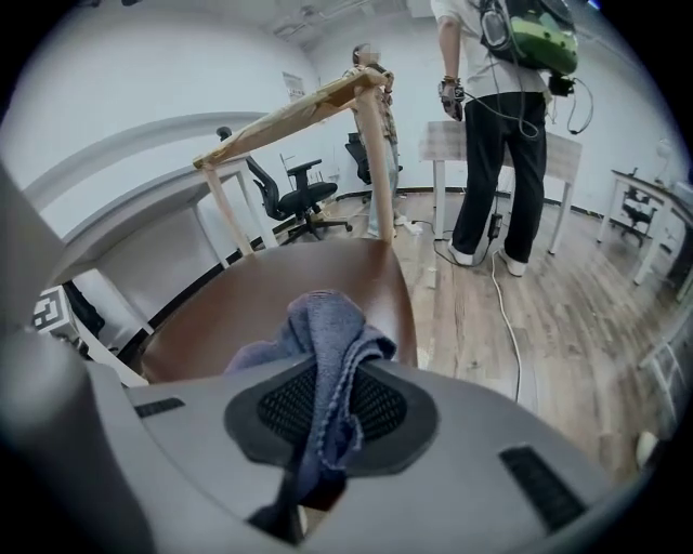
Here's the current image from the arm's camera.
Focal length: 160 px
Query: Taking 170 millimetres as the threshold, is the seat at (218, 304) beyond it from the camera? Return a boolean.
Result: True
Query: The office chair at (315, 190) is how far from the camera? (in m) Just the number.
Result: 1.066
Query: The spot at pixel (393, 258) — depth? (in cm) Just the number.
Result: 23.3
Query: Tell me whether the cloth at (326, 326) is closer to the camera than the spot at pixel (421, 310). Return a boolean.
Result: True
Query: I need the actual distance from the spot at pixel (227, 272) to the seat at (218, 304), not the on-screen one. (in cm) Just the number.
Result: 12.1
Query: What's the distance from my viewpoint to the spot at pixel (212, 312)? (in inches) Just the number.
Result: 8.3
